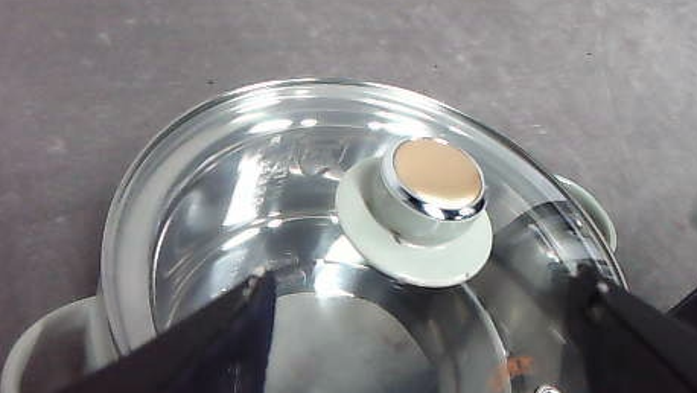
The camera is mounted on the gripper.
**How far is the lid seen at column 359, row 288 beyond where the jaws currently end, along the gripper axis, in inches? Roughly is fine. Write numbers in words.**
Ten inches

